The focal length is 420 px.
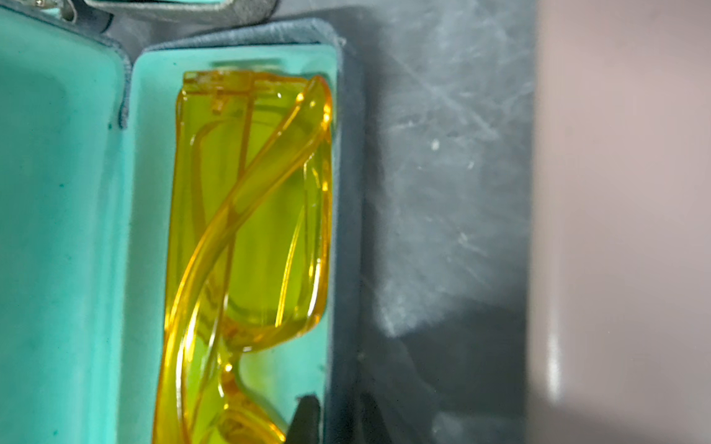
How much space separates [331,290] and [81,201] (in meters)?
0.081

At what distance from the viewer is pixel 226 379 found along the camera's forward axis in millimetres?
97

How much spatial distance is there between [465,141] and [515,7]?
0.027 meters

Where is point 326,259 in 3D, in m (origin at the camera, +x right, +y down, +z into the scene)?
(-0.006, 0.007, 0.088)

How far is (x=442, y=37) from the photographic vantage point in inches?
3.62

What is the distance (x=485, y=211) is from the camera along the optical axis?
0.299 ft

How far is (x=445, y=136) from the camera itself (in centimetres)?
9.3

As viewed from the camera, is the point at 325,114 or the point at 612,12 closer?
the point at 612,12

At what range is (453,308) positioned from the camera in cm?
9.5

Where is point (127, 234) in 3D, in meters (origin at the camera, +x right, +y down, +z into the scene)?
(-0.064, 0.003, 0.113)

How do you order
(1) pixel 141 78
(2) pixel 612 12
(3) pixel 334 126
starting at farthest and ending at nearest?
(1) pixel 141 78
(3) pixel 334 126
(2) pixel 612 12

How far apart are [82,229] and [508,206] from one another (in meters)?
0.113

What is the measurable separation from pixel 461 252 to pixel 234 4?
0.076 metres

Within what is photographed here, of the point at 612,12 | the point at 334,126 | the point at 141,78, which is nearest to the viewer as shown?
the point at 612,12

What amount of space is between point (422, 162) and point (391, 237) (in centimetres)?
1.8

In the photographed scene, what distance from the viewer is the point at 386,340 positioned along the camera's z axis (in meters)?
0.101

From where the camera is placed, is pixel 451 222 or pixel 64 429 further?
pixel 64 429

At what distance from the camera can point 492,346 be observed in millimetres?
92

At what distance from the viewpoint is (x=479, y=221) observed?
0.092m

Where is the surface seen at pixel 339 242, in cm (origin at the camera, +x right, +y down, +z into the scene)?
(-0.4, 0.4, 8.8)

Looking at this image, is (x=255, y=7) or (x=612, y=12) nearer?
(x=612, y=12)

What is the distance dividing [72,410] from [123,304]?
3.2cm

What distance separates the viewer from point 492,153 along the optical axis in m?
0.090
